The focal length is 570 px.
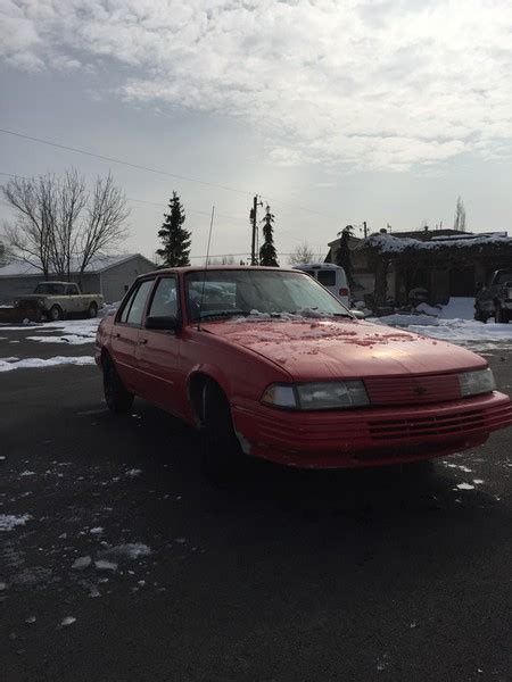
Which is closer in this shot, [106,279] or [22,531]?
[22,531]

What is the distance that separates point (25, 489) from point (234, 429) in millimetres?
1512

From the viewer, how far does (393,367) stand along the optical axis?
3178 millimetres

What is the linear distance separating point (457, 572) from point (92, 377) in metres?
7.06

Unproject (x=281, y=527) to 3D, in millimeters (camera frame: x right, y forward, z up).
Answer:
(139, 3076, -1016)

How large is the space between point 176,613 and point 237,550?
58 cm

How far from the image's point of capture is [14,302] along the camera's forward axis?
78.3 feet

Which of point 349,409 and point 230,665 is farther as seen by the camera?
point 349,409

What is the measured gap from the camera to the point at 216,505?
341 centimetres

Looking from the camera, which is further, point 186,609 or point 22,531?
point 22,531

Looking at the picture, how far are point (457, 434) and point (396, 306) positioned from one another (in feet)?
82.1

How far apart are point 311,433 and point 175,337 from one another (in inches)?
66.7

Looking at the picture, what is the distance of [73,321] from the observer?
24.5m

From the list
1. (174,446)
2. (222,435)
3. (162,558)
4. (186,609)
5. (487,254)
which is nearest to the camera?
(186,609)

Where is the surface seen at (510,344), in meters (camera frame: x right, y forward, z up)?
(5.68, 12.67, -0.09)

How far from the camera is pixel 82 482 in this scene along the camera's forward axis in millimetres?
3850

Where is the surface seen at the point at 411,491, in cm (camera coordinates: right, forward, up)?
(98, 356, -95)

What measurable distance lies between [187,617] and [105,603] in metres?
0.37

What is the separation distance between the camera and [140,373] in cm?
503

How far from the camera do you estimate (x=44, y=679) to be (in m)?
1.90

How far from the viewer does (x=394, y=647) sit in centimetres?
205

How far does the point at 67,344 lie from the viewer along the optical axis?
46.1 ft

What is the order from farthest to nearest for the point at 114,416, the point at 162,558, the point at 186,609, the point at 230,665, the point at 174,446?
the point at 114,416 → the point at 174,446 → the point at 162,558 → the point at 186,609 → the point at 230,665
